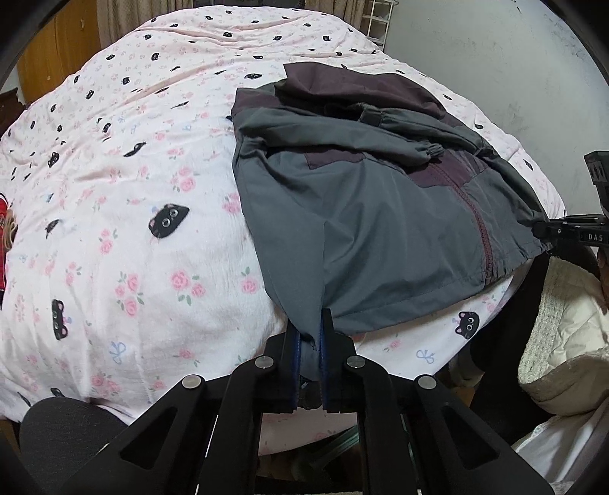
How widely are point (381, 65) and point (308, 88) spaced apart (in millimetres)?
538

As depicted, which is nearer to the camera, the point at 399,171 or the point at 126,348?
the point at 126,348

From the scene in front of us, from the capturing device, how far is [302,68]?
229 millimetres

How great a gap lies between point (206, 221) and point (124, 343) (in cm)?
10.0

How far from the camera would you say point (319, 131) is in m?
0.162

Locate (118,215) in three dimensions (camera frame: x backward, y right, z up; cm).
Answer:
(-14.1, -15.0, 3.4)

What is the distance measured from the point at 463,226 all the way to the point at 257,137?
185mm

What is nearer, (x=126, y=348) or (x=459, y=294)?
(x=126, y=348)

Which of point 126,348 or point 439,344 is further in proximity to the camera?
point 439,344

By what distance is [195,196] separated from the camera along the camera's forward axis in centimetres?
15.1

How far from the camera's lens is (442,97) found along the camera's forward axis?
39.8cm

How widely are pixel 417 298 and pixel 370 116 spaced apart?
0.173 metres

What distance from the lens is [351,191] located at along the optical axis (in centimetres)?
15.3

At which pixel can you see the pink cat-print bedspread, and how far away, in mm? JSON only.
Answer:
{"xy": [133, 213], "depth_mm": 141}

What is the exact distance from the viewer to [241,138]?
0.523 ft

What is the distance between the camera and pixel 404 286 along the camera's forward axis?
135 mm

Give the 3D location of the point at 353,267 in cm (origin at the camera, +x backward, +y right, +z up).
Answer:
(-13.2, 2.8, -0.6)

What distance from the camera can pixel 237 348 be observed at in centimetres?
12.1
